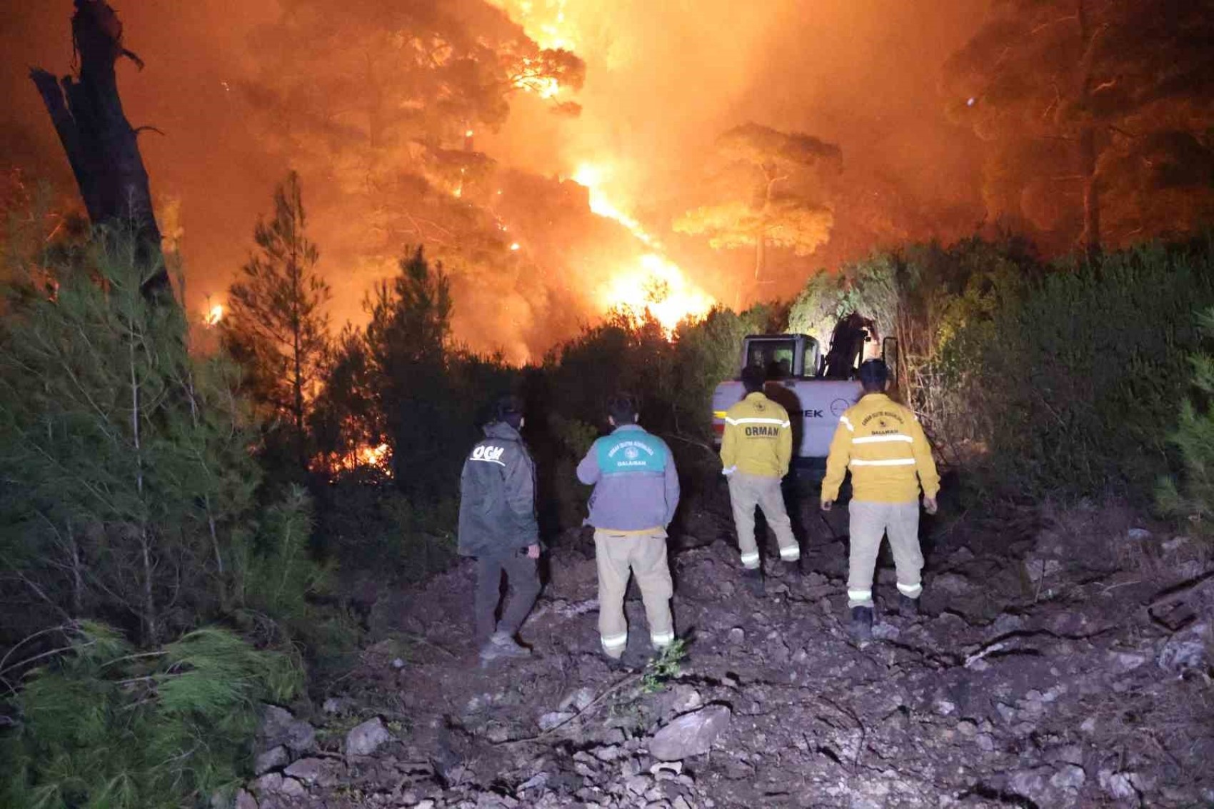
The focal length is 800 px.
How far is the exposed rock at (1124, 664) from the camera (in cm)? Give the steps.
Edges: (1107, 659), (1146, 659)
Actual size ~ 21.2 cm
Size in the image = 1146 - 1107 = 39 px
Depth = focal length * actual size / size in the image = 800 * 21.2 / 39 = 434.9 cm
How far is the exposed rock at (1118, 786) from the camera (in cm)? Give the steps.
Edges: (1099, 784), (1137, 787)
Actual size ~ 16.6 cm
Size in the image = sqrt((1137 - 1099)**2 + (787 - 784)**2) = 38 px
Depth = focal length * actual size / size in the image = 800 * 16.6 / 38 = 349.5 cm
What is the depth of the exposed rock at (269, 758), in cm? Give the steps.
Edges: (253, 767), (289, 753)
Actual size ~ 22.4 cm
Size in the image = sqrt((289 - 253)**2 + (767 - 753)**2) = 39 px
Depth = focal length * actual size / size in the image = 800 * 22.4 / 39 = 459.5 cm
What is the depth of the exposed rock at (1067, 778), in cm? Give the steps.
Edges: (1049, 778), (1085, 778)
Actual size ~ 16.2 cm
Size in the image = 1085 - 1049 = 36 px
Depth = focal length * actual size / size in the image = 800 * 16.2 / 36 = 360.0 cm
